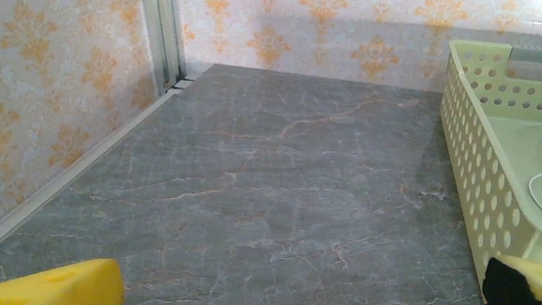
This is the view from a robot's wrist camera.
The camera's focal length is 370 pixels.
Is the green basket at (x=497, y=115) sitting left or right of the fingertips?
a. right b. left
a

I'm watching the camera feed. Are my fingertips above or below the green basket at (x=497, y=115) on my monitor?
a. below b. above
a

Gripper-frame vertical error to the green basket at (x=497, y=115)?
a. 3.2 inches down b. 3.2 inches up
a

